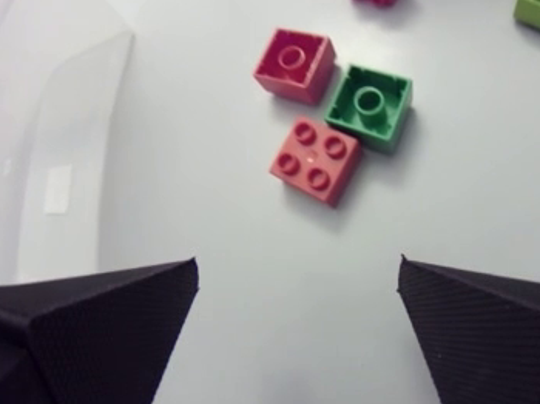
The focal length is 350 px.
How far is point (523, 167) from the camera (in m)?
0.14
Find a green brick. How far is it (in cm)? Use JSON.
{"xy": [371, 102], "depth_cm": 16.0}
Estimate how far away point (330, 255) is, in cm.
16.2
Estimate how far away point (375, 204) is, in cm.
16.2
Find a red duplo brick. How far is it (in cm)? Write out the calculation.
Pixel: (320, 154)
Edges: (285, 143), (351, 176)
Size in pixels = sqrt((351 - 285)^2 + (176 - 143)^2) = 74 px
Real size ≈ 3.5 cm
Depth = focal length * real size / size in pixels = 350 * 3.5 / 74 = 16.6 cm
